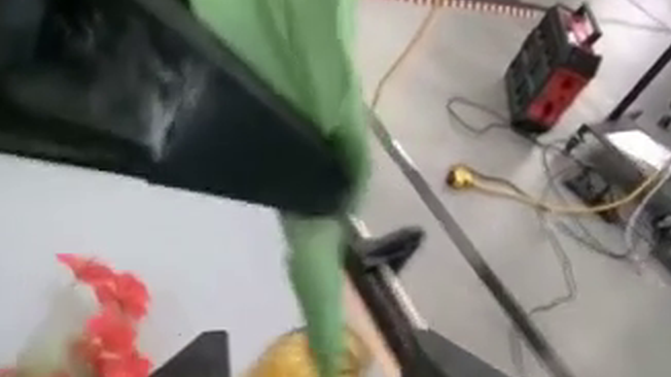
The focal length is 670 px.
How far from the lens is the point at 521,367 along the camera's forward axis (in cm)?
212.1

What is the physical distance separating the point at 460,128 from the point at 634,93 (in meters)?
1.09

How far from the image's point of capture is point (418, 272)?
2.25 m

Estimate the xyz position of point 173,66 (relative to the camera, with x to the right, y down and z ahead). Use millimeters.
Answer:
(-31, -23, 126)

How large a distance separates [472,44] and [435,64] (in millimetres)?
569

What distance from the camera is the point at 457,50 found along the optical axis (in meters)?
3.99

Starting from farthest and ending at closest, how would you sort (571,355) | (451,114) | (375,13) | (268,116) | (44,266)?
1. (375,13)
2. (451,114)
3. (571,355)
4. (44,266)
5. (268,116)

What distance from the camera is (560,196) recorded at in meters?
3.15

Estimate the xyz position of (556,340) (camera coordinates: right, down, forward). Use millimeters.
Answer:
(734, 515, 2308)

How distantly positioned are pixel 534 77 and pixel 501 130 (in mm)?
365

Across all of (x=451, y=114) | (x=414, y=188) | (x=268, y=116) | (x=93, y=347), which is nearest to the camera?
(x=268, y=116)

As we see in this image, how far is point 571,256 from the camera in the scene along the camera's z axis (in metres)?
2.79

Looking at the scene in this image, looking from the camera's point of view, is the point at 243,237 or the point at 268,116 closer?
the point at 268,116

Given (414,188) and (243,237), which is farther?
(414,188)

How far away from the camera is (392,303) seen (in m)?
0.54

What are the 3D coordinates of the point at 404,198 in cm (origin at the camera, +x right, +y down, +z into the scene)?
(24.9, 4.4, 256.9)

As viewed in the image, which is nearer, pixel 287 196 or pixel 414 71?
pixel 287 196

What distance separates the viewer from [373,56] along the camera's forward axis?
11.290ft

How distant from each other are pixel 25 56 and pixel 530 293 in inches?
97.82

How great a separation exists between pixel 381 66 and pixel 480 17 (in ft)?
4.69

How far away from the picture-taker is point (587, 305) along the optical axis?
2.57 metres

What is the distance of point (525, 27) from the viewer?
4763 millimetres

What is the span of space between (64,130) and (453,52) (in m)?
3.94
